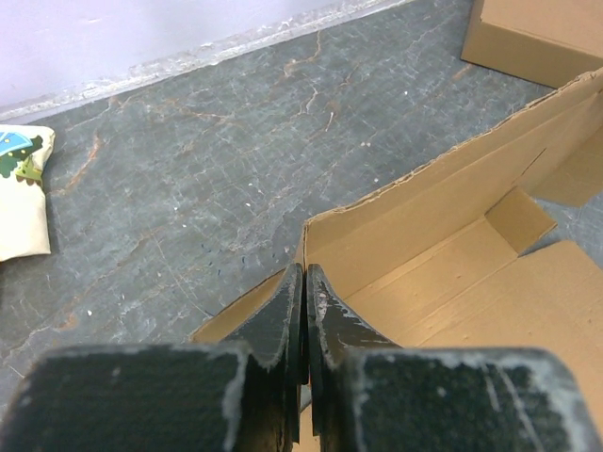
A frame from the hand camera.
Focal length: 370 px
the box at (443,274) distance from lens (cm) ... 37.5
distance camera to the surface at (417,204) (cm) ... 22.7
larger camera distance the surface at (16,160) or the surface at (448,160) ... surface at (16,160)
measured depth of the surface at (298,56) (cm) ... 51.8
